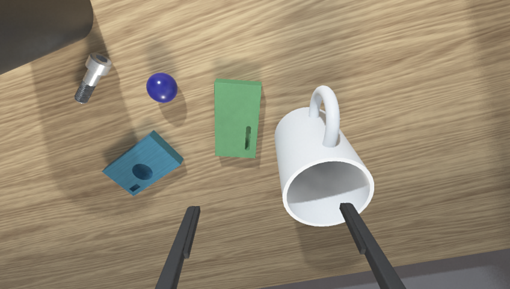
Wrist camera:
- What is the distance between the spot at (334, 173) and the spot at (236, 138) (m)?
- About 0.108 m.
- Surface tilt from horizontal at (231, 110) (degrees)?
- About 0°.
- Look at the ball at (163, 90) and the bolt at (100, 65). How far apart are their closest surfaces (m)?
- About 0.036 m.
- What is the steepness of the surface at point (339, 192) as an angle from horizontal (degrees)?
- About 90°.
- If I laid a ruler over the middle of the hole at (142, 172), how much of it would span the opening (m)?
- About 0.024 m.
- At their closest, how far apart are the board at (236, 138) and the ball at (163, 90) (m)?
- About 0.036 m.
